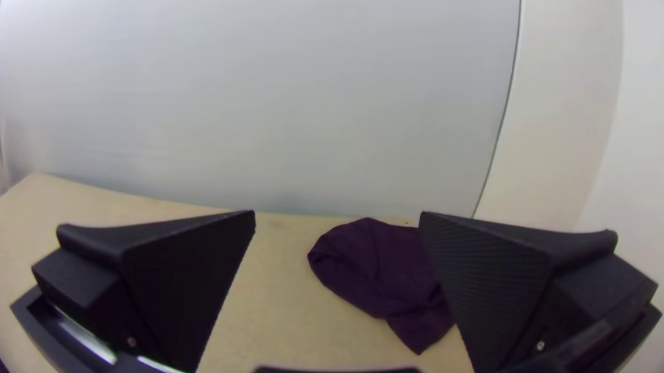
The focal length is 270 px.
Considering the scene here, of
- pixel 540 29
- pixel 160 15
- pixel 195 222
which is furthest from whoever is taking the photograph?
pixel 540 29

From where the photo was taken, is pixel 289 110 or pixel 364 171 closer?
pixel 289 110

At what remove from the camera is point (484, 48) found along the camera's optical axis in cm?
52.0

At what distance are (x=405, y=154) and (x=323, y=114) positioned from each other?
22.5cm

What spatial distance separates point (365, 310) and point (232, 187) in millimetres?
403

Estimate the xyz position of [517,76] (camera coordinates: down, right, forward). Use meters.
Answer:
(-0.284, 0.514, 0.551)

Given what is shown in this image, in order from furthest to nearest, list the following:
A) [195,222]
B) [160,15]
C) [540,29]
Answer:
[540,29]
[160,15]
[195,222]

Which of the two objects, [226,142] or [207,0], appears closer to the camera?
[207,0]

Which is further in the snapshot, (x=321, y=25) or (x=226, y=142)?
(x=226, y=142)

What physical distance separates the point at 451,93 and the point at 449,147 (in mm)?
142

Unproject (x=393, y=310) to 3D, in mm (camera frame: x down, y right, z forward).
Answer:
(180, 85, 342)

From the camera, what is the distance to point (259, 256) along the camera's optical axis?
452 mm

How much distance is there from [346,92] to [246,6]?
280 millimetres

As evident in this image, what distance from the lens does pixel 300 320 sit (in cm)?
34.6

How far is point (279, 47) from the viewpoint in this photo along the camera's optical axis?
0.468 m

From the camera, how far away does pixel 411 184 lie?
0.666 metres

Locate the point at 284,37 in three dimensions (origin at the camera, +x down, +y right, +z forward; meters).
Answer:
(-0.292, -0.097, 0.460)

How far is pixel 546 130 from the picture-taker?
0.494m

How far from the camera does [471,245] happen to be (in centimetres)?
7.0

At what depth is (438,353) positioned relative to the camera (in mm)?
302

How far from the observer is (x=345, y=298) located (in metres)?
0.386

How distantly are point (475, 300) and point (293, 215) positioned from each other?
1.755 feet

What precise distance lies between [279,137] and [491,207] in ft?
2.085
